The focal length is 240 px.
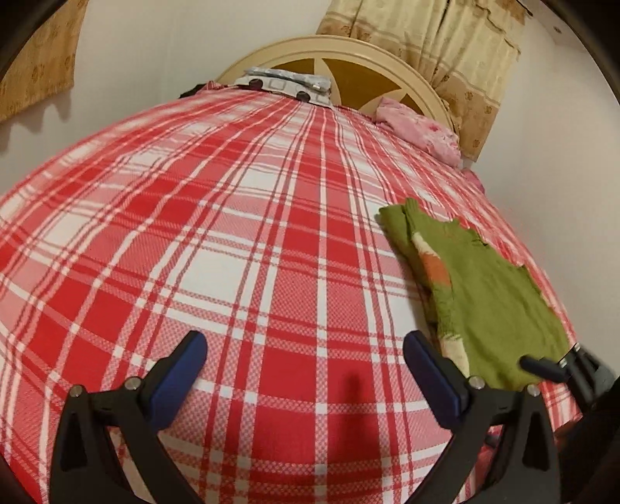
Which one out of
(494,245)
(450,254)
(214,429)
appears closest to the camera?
(214,429)

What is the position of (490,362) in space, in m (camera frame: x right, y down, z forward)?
(0.180, 0.094, 0.158)

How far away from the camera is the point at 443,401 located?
0.213 feet

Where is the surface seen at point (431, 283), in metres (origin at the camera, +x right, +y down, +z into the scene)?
(0.115, 0.017, 0.190)

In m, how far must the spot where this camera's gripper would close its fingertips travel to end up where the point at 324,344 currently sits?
0.031

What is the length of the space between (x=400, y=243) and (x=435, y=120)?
1.689 meters

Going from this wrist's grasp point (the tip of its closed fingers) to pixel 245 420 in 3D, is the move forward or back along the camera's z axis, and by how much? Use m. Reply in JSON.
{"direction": "back", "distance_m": 0.028}

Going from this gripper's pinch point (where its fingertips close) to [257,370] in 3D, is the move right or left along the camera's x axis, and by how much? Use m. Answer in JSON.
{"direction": "left", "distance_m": 0.026}

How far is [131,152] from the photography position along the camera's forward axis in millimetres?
259

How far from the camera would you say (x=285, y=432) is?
10.4 cm

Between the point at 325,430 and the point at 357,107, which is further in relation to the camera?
the point at 357,107

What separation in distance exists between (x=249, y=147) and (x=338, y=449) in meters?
0.402

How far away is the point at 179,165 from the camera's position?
10.26 inches

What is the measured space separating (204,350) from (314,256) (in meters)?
0.129

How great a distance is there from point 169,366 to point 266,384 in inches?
2.42

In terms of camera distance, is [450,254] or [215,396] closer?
[215,396]

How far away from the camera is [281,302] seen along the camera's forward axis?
166 millimetres

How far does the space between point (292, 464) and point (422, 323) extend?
0.159 metres

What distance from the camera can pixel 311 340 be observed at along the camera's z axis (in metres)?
0.151

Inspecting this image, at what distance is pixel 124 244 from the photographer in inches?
6.16

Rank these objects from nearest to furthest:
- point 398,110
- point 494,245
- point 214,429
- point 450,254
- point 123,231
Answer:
point 214,429 → point 123,231 → point 450,254 → point 494,245 → point 398,110

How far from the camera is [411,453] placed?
0.339 ft

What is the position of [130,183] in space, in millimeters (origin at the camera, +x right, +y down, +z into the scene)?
(-200, -94, 211)

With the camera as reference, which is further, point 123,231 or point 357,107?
point 357,107

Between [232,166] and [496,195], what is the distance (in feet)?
7.722

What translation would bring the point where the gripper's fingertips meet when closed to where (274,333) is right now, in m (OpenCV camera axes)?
(-0.018, 0.010, 0.016)

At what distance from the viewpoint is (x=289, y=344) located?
14.4 cm
